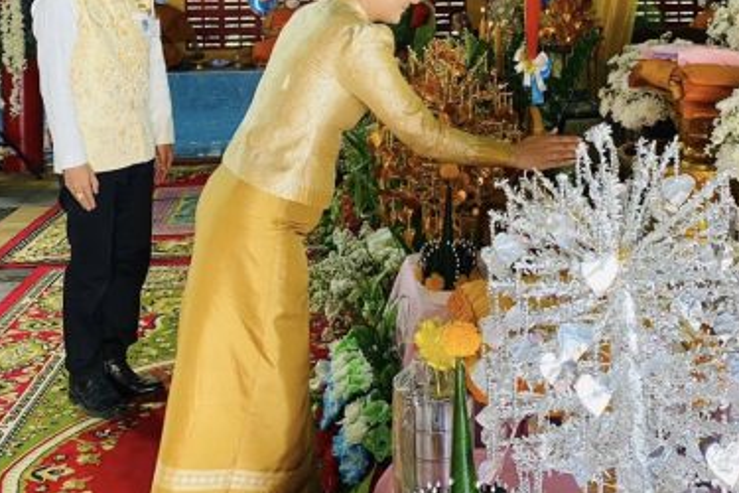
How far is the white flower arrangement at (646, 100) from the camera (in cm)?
272.1
